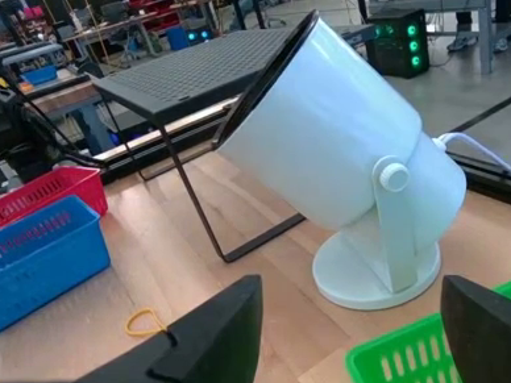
[request] would the blue basket at (4, 275) travel farther from the camera or closer to it on its way to the white cup-like lamp?
[reply] Closer.
[request] Keeping the red basket at (12, 203) where it is, which way must the white cup-like lamp be moved to reach it, right or left?
[reply] Left.
[request] Is the 0.24 metres finger gap wide enough to fit the white cup-like lamp? Return a boolean.
[reply] True
[request] Seen from the camera, does the white cup-like lamp have to move closer or farther to get over to the red basket at (12, 203)?
[reply] Farther.
[request] Which direction, right or left, gets the white cup-like lamp over to the blue basket at (4, 275)?
[reply] Left.
[request] Is the red basket at (12, 203) down or up from the white cup-like lamp, going by the image?
[reply] Down.
[request] When the blue basket at (4, 275) is moved to the red basket at (12, 203), is the motion up or down in the image?
[reply] Up.
